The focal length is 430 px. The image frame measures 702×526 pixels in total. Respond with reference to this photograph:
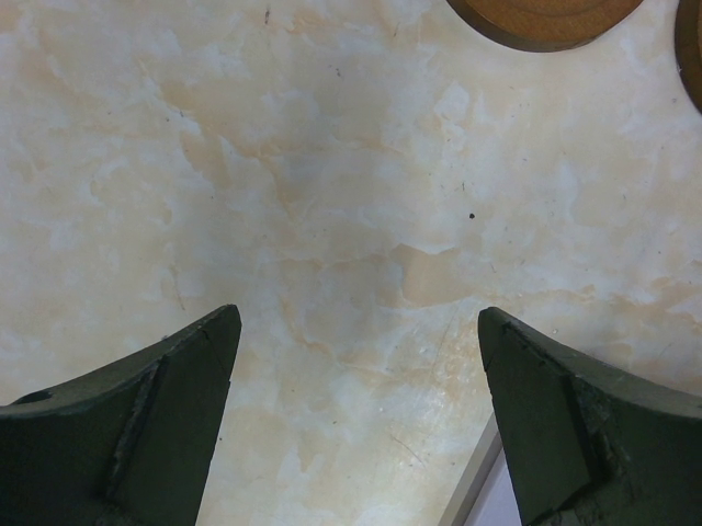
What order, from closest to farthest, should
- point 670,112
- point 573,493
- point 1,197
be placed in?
point 573,493 → point 1,197 → point 670,112

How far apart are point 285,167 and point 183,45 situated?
0.217 ft

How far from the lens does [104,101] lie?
0.590ft

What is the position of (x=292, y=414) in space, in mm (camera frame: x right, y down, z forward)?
(-30, 71, 199)

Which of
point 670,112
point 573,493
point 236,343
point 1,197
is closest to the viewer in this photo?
point 573,493

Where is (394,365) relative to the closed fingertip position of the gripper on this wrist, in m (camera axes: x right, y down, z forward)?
(0.017, 0.029, 0.052)

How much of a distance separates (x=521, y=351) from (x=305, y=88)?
0.464 feet

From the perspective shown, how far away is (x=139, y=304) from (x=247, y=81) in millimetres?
108

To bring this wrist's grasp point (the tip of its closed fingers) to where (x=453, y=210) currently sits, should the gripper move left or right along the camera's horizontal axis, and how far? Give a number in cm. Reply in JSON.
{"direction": "right", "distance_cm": 4.4}

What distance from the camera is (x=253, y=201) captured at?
0.620ft

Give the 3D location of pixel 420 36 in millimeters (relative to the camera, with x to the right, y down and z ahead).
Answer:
(29, -101, 189)

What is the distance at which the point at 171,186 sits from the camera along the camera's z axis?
185mm

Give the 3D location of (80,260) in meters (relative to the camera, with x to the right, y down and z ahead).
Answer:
(-0.120, -0.001, 0.185)

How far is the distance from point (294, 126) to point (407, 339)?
10.9 centimetres

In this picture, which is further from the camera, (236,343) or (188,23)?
(188,23)

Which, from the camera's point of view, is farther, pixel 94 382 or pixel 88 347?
pixel 88 347

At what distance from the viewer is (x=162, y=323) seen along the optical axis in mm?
190

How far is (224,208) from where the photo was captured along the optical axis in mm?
188

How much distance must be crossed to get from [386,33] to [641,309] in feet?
0.59

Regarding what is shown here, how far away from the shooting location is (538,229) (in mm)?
202

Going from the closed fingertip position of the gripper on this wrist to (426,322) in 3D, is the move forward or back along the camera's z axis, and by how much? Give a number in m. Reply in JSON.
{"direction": "forward", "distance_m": 0.052}

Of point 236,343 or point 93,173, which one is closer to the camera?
point 236,343

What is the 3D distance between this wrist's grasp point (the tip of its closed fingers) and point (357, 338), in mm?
52

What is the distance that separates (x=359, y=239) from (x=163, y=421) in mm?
119

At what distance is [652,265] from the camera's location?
0.21 m

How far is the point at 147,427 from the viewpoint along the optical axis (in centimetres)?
8.7

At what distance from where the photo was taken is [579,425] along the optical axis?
0.08m
